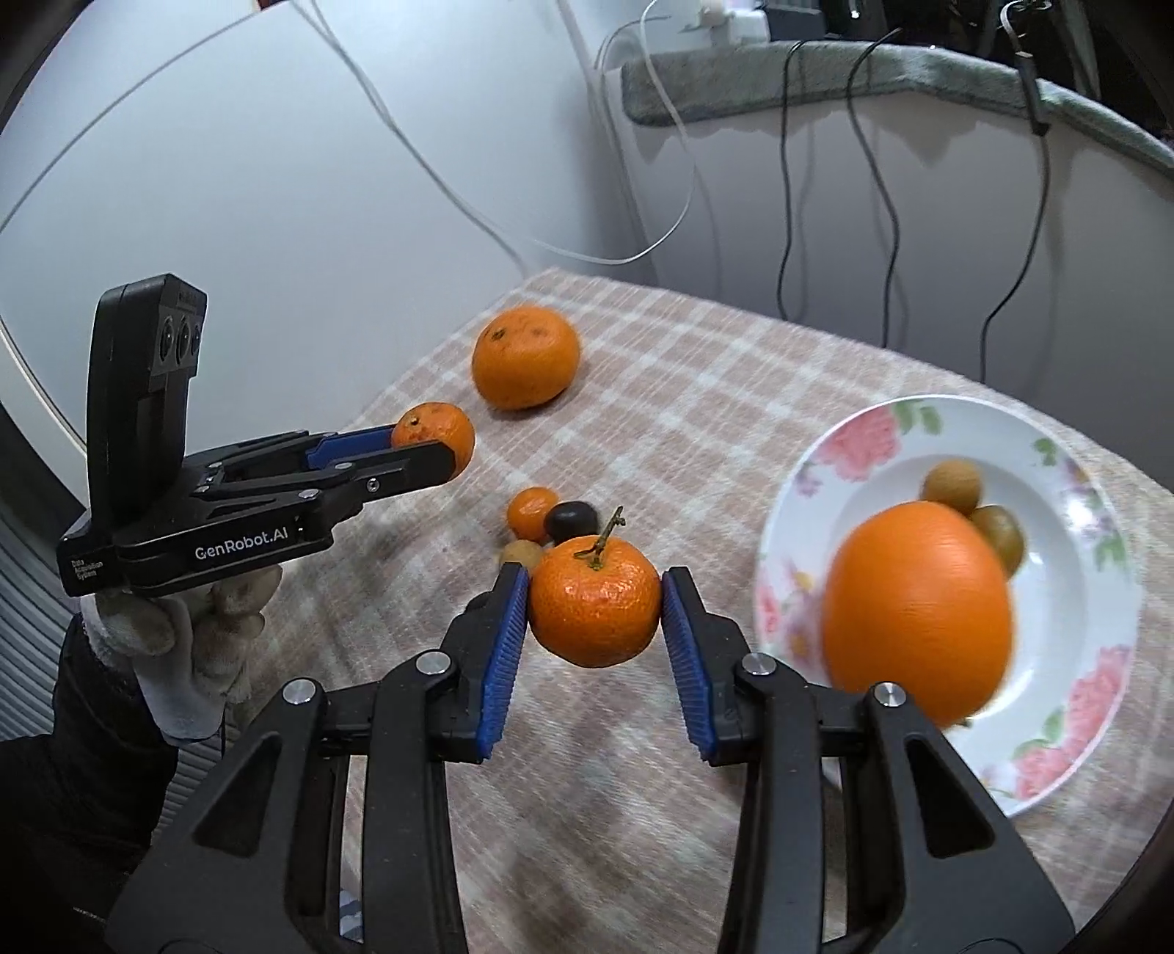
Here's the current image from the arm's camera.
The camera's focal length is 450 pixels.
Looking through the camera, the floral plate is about 16.8 centimeters away.
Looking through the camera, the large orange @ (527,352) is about 26.3 centimeters away.
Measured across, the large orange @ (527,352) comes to 7.1 centimeters.
